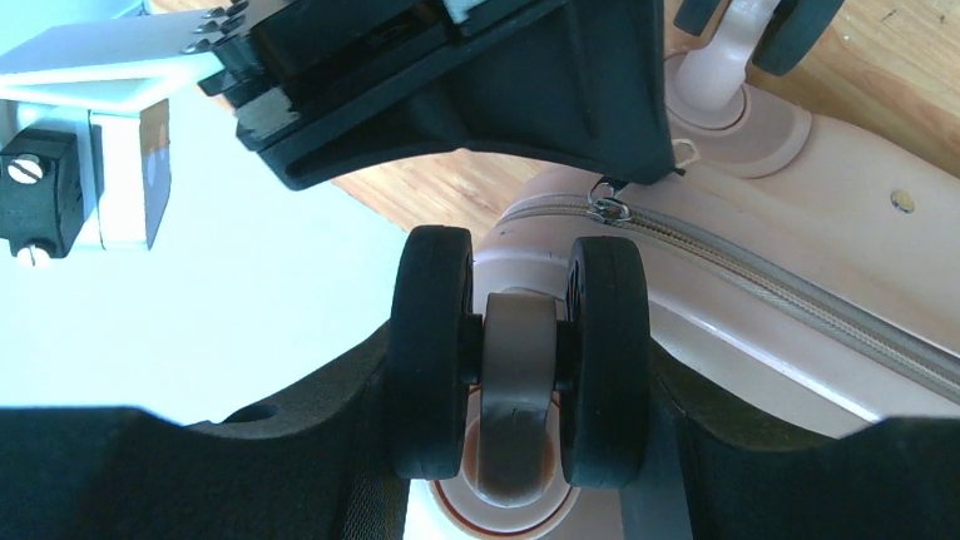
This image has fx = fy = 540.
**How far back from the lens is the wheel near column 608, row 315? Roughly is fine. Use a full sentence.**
Measured from the camera, the wheel near column 608, row 315 is 10 cm away.

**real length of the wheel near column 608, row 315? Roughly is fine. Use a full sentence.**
End to end, the wheel near column 608, row 315 spans about 5 cm.

